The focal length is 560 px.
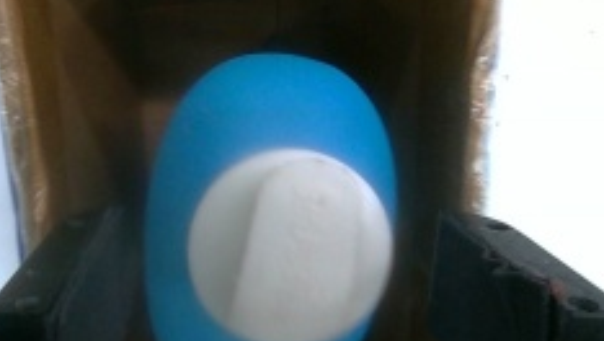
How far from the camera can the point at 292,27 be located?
272mm

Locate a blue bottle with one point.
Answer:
(269, 236)

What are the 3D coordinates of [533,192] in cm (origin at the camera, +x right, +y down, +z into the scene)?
(11.5, 1.2, 30.2)

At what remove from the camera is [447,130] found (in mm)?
128

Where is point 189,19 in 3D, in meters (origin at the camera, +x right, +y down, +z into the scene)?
(-0.054, -0.071, 0.266)

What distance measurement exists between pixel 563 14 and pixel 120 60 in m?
0.21

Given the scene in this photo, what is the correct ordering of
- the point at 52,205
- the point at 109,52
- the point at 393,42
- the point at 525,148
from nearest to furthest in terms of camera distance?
1. the point at 52,205
2. the point at 393,42
3. the point at 109,52
4. the point at 525,148

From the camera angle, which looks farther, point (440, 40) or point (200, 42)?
point (200, 42)

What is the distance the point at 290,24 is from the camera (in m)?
0.27

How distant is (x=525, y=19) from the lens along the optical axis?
291 millimetres

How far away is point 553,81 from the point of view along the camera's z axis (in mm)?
297

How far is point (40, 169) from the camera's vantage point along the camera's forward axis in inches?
4.37

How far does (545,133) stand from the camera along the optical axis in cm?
29.9

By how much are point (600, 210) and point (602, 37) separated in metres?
0.09

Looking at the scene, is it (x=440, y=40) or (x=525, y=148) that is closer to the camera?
(x=440, y=40)

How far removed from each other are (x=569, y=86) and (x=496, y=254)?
0.794 ft

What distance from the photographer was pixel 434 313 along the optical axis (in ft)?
0.33

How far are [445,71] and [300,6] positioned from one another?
15.3 cm
